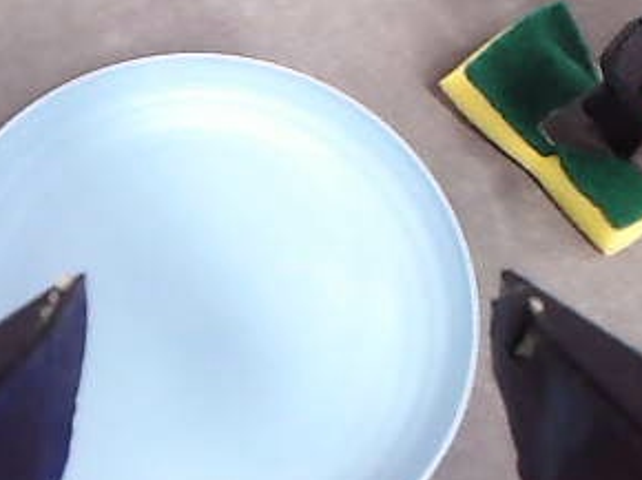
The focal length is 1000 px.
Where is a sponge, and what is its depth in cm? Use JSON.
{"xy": [532, 69], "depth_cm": 43.8}
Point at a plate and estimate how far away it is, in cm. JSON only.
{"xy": [266, 246], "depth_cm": 40.8}
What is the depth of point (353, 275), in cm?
40.6
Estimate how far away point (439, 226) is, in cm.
40.8
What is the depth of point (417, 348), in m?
0.389
